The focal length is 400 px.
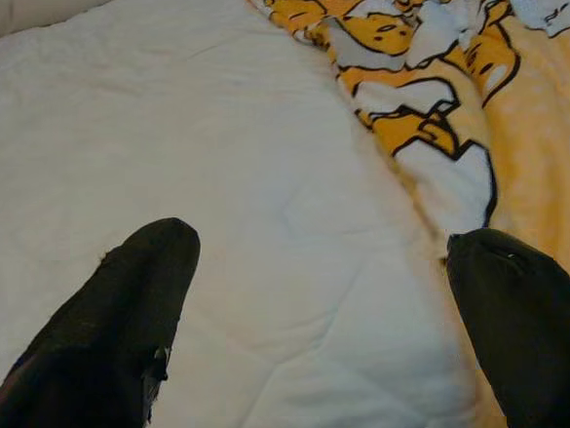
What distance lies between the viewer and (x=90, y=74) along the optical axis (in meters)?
0.746

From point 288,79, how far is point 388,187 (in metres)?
0.260

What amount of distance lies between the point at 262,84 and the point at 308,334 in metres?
0.379

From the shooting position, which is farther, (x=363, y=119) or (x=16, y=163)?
(x=16, y=163)

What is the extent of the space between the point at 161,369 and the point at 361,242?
0.893 ft

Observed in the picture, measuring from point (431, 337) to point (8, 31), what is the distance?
3.998 feet

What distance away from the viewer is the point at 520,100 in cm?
36.4

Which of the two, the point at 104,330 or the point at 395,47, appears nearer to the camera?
the point at 104,330

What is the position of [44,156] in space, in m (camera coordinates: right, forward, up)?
(-0.334, 0.558, 0.080)

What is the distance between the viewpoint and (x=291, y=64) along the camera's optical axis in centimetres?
58.0

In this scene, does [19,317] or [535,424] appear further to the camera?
[19,317]

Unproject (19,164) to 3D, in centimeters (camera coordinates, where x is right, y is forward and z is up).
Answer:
(-36.7, 55.8, 6.9)

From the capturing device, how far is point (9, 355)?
333 mm

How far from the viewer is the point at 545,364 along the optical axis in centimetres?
6.6

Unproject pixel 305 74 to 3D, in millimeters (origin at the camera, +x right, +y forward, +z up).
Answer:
(28, 550, 191)

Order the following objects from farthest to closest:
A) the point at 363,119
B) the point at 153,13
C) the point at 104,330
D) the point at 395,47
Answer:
the point at 153,13
the point at 395,47
the point at 363,119
the point at 104,330

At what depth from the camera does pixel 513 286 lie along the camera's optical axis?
0.076 m

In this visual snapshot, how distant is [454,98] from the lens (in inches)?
14.46

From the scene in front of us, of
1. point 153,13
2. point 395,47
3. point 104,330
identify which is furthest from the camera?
point 153,13

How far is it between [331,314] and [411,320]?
0.191 ft

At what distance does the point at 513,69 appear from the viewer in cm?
39.2

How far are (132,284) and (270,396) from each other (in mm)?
245

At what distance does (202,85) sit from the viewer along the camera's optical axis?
0.602 m
